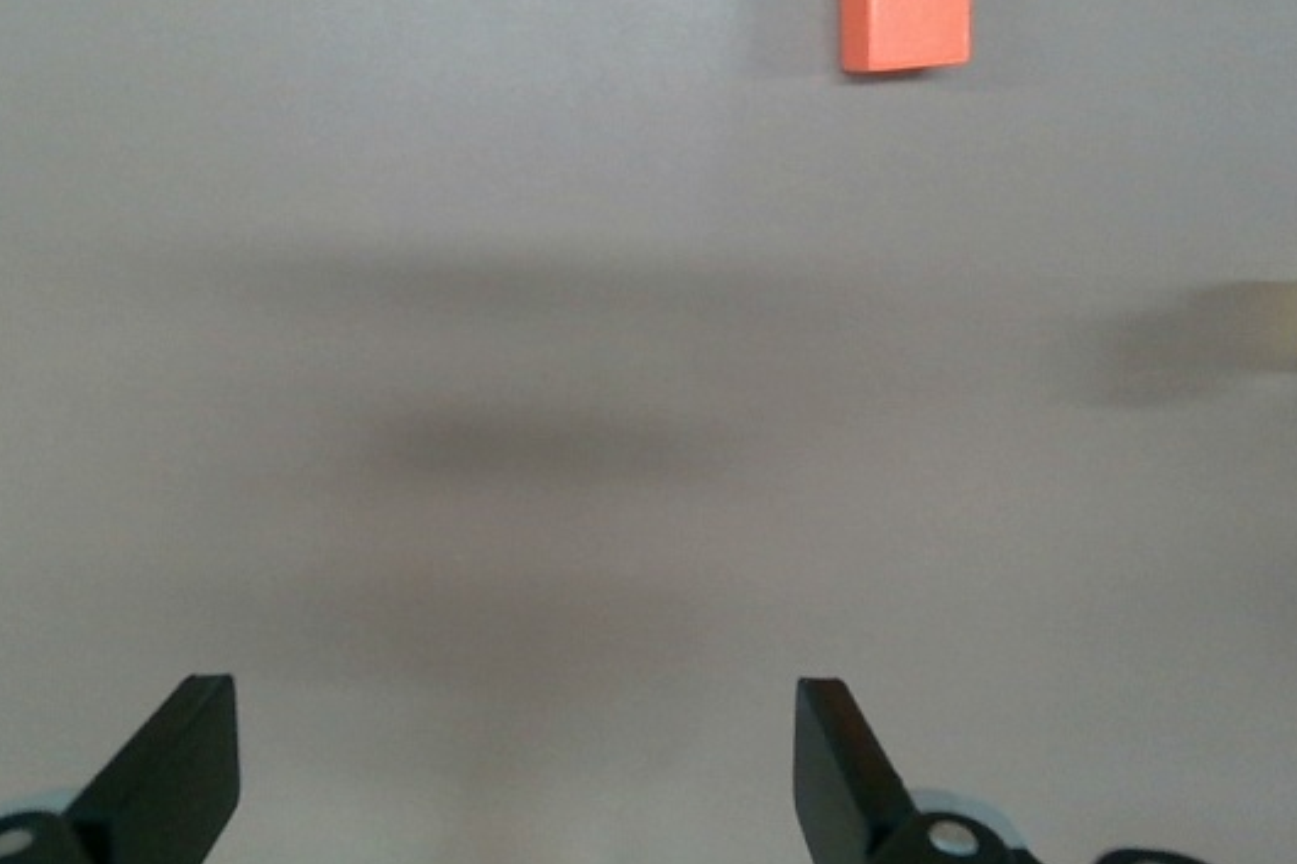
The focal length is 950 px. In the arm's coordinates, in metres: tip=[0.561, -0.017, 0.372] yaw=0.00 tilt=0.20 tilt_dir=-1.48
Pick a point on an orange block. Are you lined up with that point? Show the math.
Orange block: at (904, 11)
Going straight down, the gripper lands at: (545, 260)
Error right in the picture: about 0.175 m
Error up in the picture: about 0.126 m
Picture right, in the arm's axes = (cos(yaw), sin(yaw)) = (cos(0.00), sin(0.00)) = (1.000, 0.000)
Picture up, in the arm's axes = (-sin(yaw), cos(yaw)) = (0.000, 1.000)
Move = error right * picture right + error up * picture up = 0.175 * (1.000, 0.000) + 0.126 * (0.000, 1.000) = (0.175, 0.126) m
New position = tip + move = (0.561, -0.017) + (0.175, 0.126) = (0.736, 0.109) m
Length of the move = sqrt(0.175^2 + 0.126^2) = 0.216 m
Lined up (within 0.02 m)? 0.216 >= 0.02, so no
